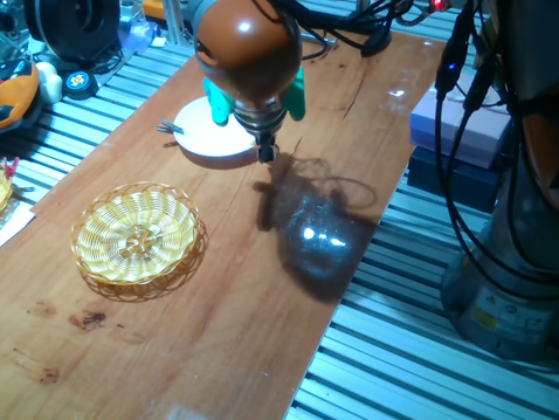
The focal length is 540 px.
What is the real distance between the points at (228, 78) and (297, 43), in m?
0.088
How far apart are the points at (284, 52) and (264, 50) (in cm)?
2.5
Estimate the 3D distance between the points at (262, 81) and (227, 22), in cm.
7.4
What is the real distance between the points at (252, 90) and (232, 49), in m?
0.059
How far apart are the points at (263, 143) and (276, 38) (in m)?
0.334
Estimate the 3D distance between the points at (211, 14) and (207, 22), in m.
0.011
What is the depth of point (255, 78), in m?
0.606
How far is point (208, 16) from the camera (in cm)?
61.0
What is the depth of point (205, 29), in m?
0.607
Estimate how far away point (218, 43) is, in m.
0.590
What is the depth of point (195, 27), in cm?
63.1
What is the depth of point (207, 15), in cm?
61.2
